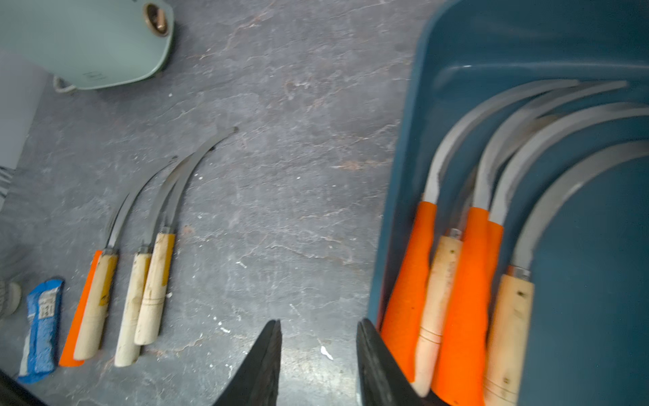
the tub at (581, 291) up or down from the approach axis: down
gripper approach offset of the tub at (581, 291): 7.3 centimetres
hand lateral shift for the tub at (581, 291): 21.2 centimetres to the right
